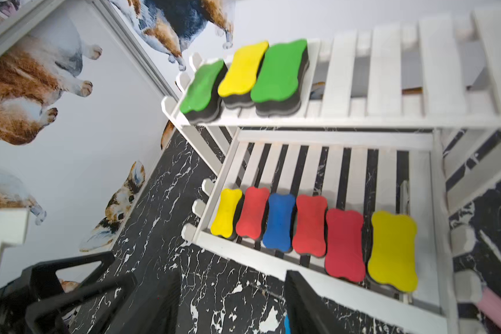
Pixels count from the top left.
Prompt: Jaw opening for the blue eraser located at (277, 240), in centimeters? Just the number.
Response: 3.1

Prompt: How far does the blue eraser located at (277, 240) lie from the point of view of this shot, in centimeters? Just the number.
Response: 24.6

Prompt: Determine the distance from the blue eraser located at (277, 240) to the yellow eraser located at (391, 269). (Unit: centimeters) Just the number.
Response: 11.5

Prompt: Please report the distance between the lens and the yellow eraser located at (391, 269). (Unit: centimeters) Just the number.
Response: 19.2

